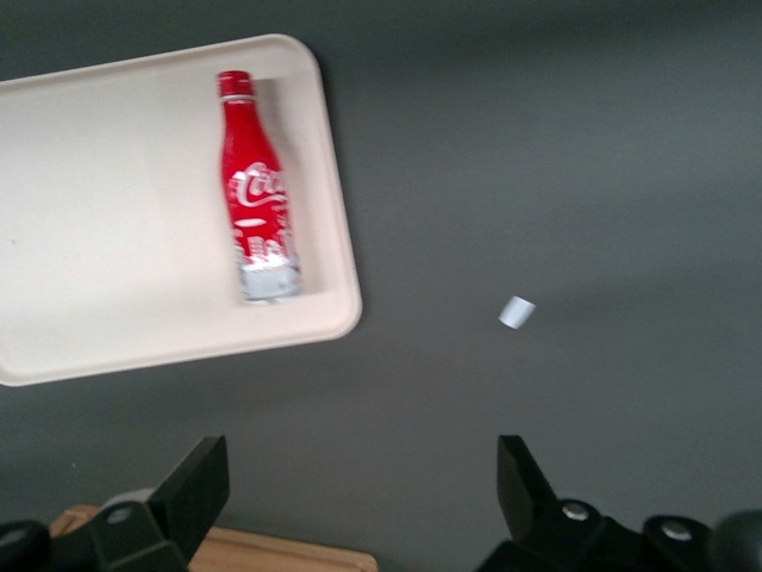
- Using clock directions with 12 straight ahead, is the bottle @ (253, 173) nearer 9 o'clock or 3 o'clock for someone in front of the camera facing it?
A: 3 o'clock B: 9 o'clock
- A
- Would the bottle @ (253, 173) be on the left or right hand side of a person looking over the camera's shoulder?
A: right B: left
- B
